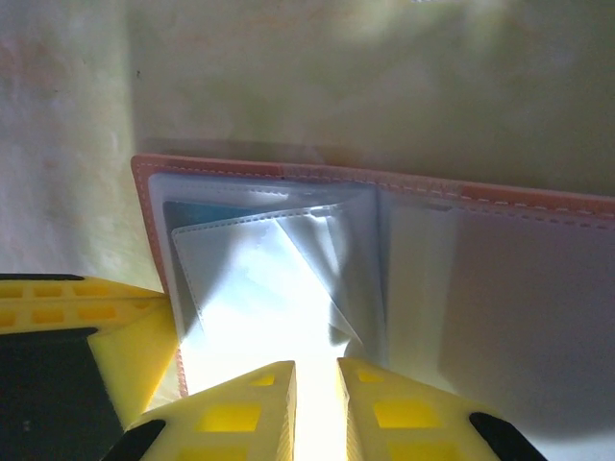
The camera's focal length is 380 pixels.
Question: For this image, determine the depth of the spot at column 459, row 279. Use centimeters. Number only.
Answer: 8.1

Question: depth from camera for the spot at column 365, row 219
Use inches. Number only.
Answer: 3.2

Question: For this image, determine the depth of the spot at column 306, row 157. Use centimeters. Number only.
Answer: 9.3

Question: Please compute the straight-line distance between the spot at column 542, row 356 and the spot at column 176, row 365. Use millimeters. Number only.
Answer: 134

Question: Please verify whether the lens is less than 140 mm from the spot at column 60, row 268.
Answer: No

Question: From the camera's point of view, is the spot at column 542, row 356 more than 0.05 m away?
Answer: Yes

